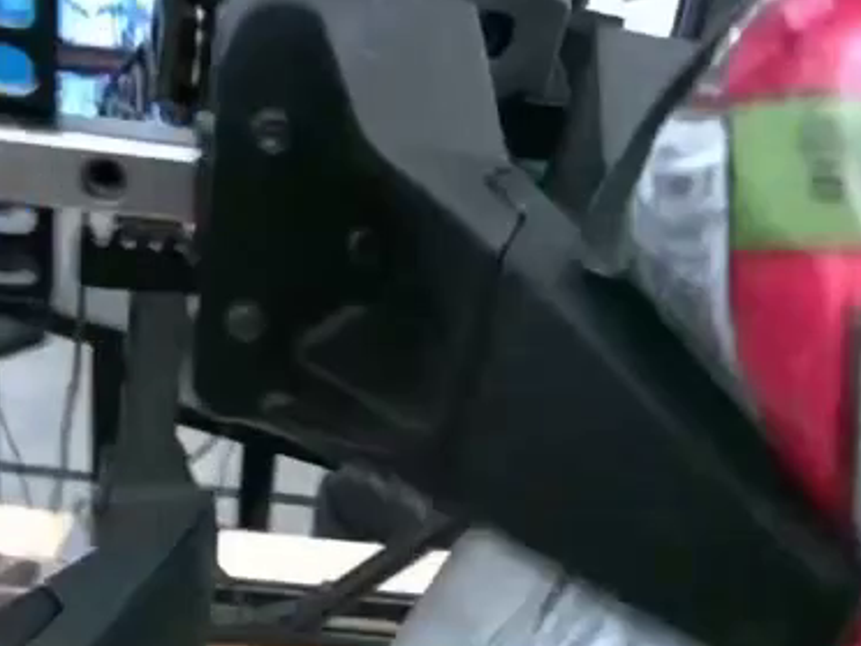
Input: Quick sanity check: is the bar at pixel 855,350 closer than 100 mm to the end effector tips? Reply YES or NO.
Output: YES.
